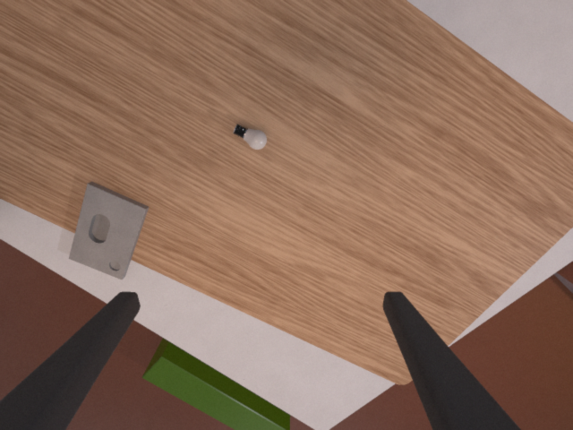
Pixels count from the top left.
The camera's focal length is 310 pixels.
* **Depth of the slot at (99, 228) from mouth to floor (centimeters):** 0.7 centimeters
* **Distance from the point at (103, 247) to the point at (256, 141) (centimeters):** 23.4 centimeters
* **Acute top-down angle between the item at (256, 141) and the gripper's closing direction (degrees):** 27°
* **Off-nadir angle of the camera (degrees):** 23°
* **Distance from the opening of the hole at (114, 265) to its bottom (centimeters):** 0.3 centimeters
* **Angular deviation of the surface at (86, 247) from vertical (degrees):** 90°
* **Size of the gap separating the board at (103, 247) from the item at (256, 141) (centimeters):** 13.7 centimeters
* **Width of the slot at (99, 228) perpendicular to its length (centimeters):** 2.1 centimeters
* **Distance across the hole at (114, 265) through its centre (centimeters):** 1.4 centimeters
